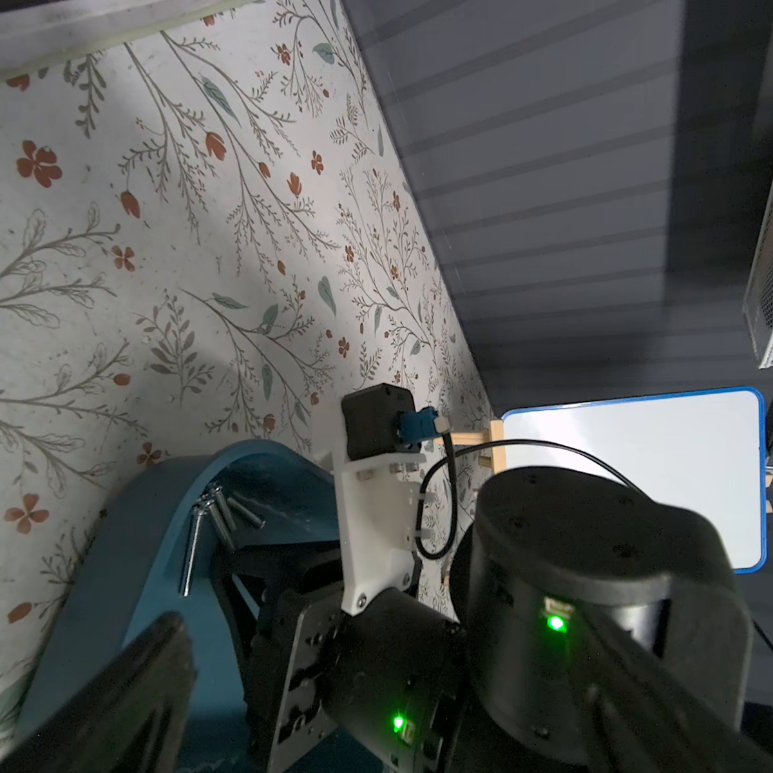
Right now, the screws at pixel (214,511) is seventeen centimetres from the gripper tips.
